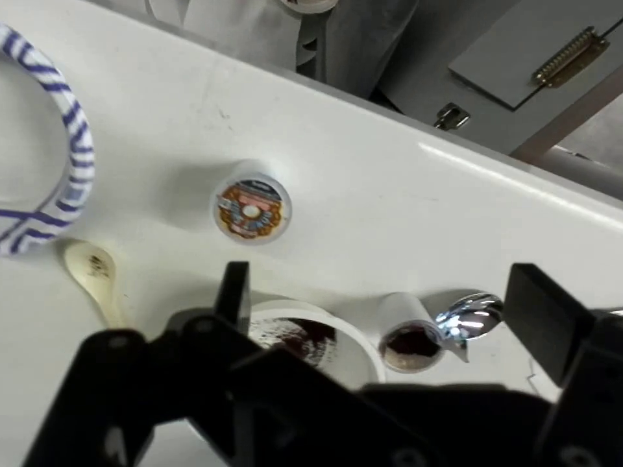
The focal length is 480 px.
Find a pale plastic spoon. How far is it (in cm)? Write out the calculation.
Location: (91, 266)
Edges: (85, 291), (116, 270)
Apparent span = sqrt((116 - 85)^2 + (291 - 270)^2) = 37 px
Physical span: about 2.9 cm
Distance = focal length * physical span / apparent span = 480 * 2.9 / 37 = 37.6 cm
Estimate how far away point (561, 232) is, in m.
0.356
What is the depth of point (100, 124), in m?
0.319
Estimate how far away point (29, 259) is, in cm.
35.8
